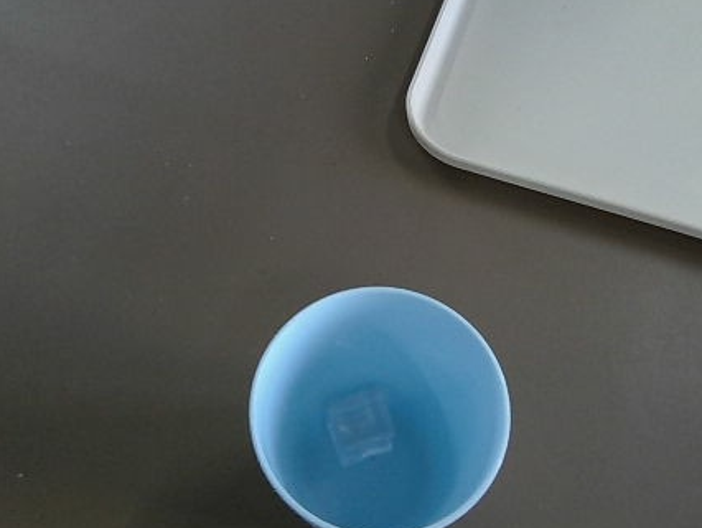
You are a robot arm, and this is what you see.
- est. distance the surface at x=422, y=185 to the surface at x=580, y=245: 7.8 centimeters
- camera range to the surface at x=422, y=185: 36.2 centimeters
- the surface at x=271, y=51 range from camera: 39.8 centimeters
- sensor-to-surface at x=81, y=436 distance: 29.9 centimeters
